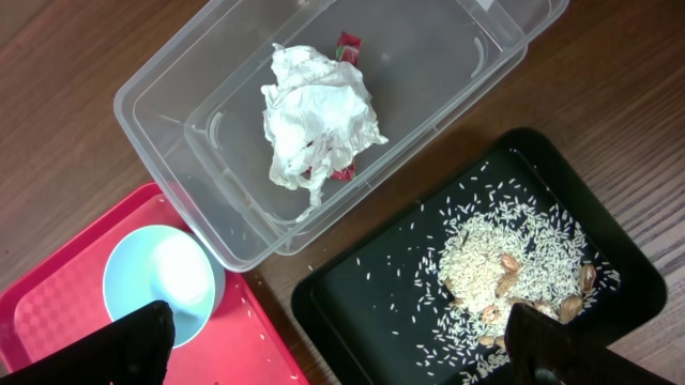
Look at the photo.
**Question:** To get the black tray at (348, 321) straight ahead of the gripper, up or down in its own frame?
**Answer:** down

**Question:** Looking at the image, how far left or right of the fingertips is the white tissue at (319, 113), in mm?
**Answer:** 20 to the left

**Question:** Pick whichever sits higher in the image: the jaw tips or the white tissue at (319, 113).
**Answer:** The white tissue at (319, 113)

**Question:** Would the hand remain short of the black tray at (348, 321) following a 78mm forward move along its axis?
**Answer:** Yes

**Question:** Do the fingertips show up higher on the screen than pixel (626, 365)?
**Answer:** Yes

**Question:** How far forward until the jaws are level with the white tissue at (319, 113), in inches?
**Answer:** 9.5

